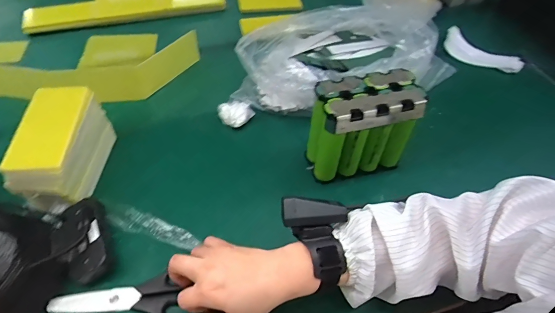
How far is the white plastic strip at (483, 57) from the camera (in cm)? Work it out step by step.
Edges: (446, 35), (519, 71)
Real size ~ 17.8 cm
Apparent size = sqrt((519 - 446)**2 + (71 - 35)**2) = 81 px
Focal length ~ 360 px
Depth = focal length * real size / apparent size = 360 * 17.8 / 81 = 79.1 cm
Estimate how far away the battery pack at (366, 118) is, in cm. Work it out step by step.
Edges: (311, 115), (423, 115)
Real size ~ 16.2 cm
Apparent size = 423 - 311 = 112 px
Depth = focal length * real size / apparent size = 360 * 16.2 / 112 = 52.1 cm
